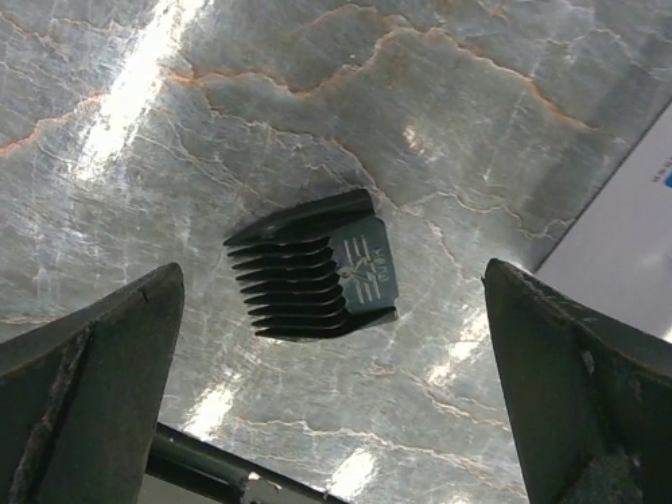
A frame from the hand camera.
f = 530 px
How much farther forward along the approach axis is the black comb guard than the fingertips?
Still 1.5 cm.
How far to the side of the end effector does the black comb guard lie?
Around 0.5 cm to the left.
